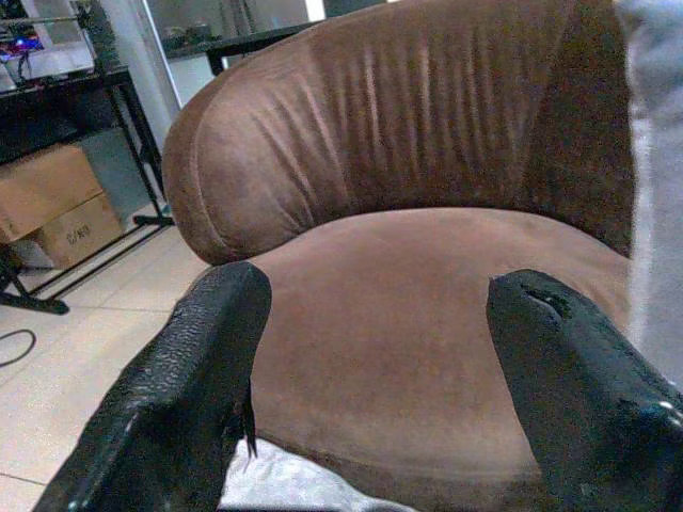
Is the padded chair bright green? No, the padded chair is brown.
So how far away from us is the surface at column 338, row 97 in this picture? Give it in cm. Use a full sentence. The surface at column 338, row 97 is at a depth of 80.9 centimeters.
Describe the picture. Two black gripper fingers reach toward a brown upholstered chair with pale fabric near it, while cardboard boxes and a black-framed table stand on a tiled floor behind.
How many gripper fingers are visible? There are two gripper fingers visible.
